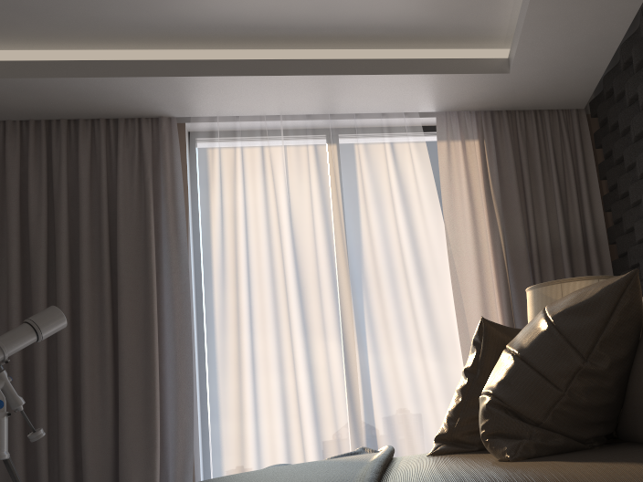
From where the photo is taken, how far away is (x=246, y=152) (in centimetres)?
471

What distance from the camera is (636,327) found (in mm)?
1757

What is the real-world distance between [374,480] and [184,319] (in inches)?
123

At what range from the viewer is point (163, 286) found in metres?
4.52

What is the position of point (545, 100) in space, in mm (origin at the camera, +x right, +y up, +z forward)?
(1342, 849, 4708)

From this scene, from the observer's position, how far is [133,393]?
4277 mm

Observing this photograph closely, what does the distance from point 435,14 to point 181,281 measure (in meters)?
1.94

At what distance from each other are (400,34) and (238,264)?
1546 mm

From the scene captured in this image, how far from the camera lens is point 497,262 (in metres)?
4.58

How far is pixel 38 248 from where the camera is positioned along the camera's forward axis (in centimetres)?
448

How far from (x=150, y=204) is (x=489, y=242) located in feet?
6.28

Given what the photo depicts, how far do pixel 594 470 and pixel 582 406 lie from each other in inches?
16.0

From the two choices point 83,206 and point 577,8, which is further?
point 83,206

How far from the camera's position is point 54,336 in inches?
175

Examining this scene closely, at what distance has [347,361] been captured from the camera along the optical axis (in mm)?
4480

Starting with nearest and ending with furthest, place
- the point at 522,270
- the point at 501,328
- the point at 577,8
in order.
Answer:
the point at 501,328 → the point at 577,8 → the point at 522,270

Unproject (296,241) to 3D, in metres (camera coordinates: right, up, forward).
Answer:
(-0.13, 0.00, 4.61)

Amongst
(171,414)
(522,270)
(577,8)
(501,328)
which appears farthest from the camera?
(522,270)

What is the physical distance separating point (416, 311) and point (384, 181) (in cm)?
79

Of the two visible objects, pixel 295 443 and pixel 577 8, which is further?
pixel 295 443

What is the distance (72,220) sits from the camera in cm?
460

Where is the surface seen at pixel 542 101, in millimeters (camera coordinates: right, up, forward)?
(1329, 845, 4721)

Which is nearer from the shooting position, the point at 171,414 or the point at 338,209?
the point at 171,414
